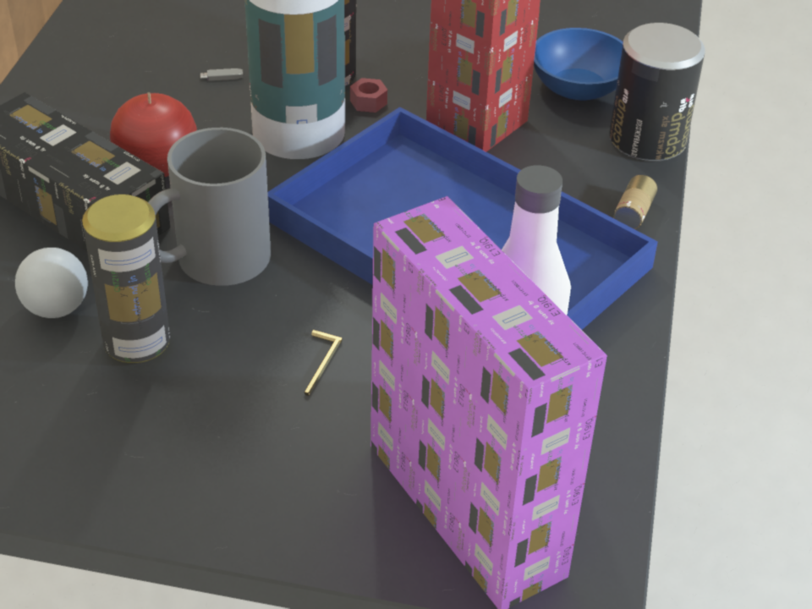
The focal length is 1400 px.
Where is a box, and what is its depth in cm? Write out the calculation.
Pixel: (480, 398)
Endpoints: (373, 253), (578, 515)
Size in pixels = √((578 - 373)² + (515 - 253)²) = 333 px
True size ≈ 21.8 cm
Depth = focal length × true size / size in pixels = 1400 × 21.8 / 333 = 91.7 cm
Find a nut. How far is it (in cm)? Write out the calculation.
Pixel: (369, 95)
Endpoints: (350, 95), (386, 95)
Size in pixels = 386 - 350 = 36 px
True size ≈ 3.5 cm
Depth = focal length × true size / size in pixels = 1400 × 3.5 / 36 = 136.1 cm
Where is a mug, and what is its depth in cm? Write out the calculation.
Pixel: (218, 212)
Endpoints: (204, 129), (212, 284)
Size in pixels = √((212 - 204)² + (284 - 129)²) = 155 px
True size ≈ 12.9 cm
Depth = focal length × true size / size in pixels = 1400 × 12.9 / 155 = 116.5 cm
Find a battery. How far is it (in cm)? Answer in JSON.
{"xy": [635, 201], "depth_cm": 123.7}
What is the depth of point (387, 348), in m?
0.958
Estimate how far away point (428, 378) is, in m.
0.916
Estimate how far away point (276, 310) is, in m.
1.160
